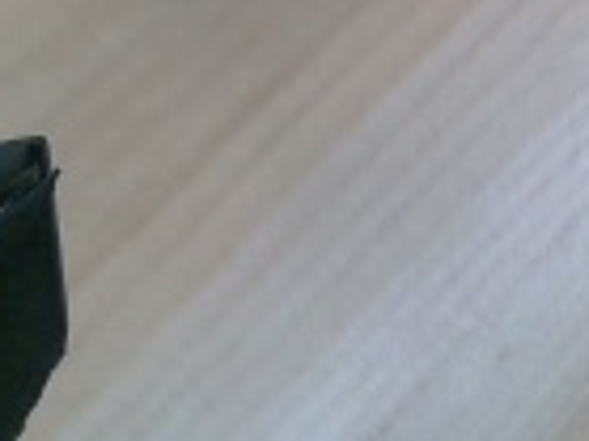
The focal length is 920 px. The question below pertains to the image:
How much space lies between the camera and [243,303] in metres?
0.210

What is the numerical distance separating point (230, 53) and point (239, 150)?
27 mm

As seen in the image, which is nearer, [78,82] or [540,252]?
[540,252]

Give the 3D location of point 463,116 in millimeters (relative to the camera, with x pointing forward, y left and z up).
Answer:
(213, -40, 25)

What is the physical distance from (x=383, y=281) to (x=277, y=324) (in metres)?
0.025

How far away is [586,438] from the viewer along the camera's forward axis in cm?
18.6

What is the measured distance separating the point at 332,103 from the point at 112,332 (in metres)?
0.073

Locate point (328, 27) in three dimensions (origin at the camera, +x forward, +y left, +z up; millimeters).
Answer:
(228, -9, 49)

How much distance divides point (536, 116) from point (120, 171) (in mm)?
100

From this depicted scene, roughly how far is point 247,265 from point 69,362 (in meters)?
0.045

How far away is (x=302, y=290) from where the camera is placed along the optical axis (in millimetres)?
208

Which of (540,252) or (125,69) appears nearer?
(540,252)

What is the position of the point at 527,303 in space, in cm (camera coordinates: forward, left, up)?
(19.6, -5.0, -1.7)

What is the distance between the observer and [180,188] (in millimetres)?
222

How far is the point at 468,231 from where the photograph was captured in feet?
0.670

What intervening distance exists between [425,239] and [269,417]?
0.051 metres

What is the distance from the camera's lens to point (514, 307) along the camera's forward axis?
0.197m

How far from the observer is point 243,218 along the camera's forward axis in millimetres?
216

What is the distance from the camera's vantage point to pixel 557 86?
21.1 cm

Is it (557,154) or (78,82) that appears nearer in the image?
(557,154)

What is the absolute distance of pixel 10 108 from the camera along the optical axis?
23.9cm
